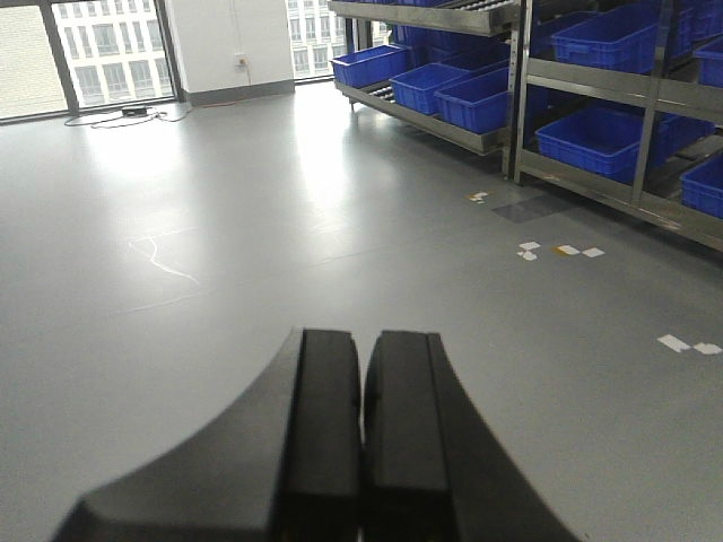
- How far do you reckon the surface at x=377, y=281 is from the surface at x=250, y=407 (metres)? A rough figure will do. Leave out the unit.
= 1.79
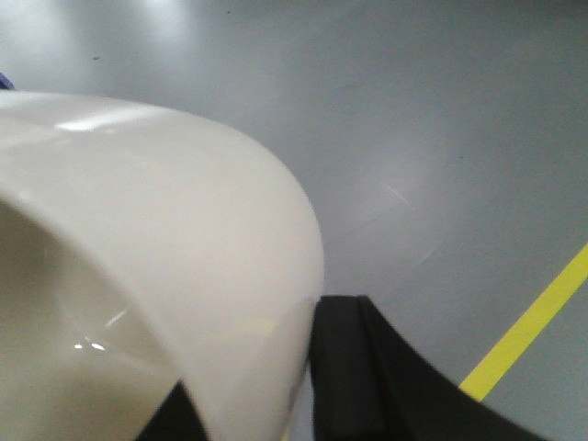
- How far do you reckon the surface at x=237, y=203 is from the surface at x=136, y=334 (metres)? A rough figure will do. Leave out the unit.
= 0.09
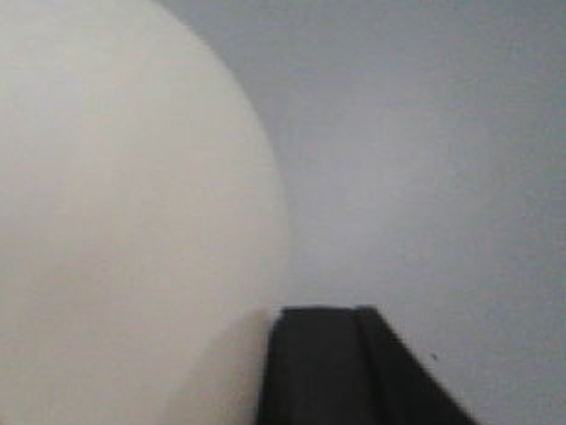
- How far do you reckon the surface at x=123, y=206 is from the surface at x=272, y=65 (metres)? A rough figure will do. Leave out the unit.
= 1.41
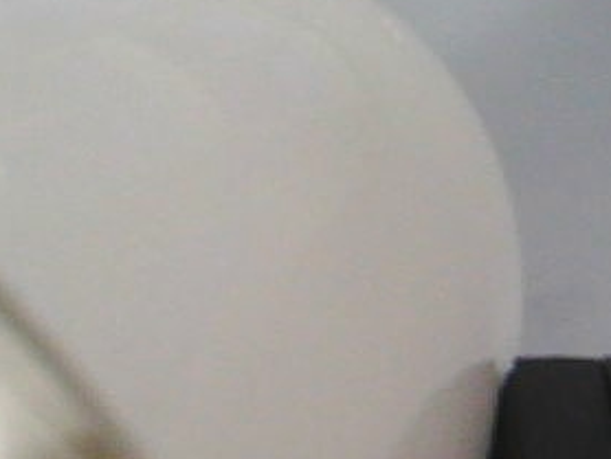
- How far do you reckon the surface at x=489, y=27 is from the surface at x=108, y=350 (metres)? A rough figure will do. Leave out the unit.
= 1.43
